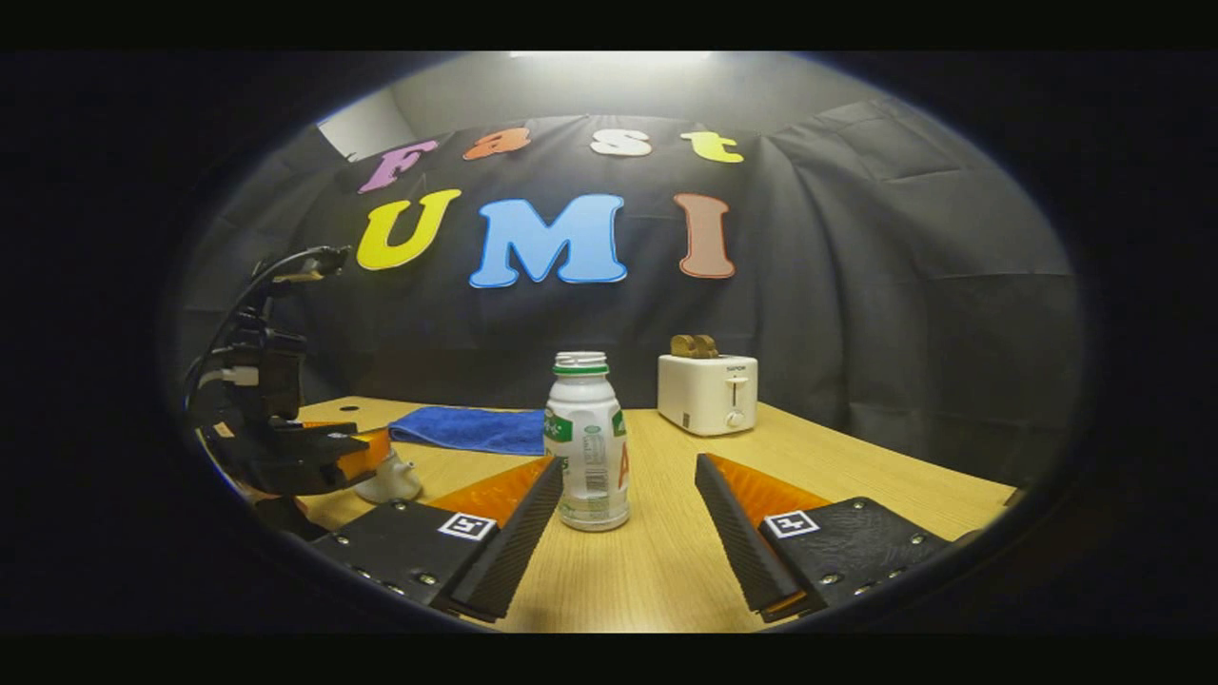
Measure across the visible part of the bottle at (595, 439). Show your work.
Real size: about 6.0 cm
Endpoints: (545, 445), (625, 437)
Apparent size = sqrt((625 - 545)^2 + (445 - 437)^2) = 80 px
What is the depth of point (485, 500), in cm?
9.3
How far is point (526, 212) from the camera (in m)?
0.564
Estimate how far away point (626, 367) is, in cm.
63.7
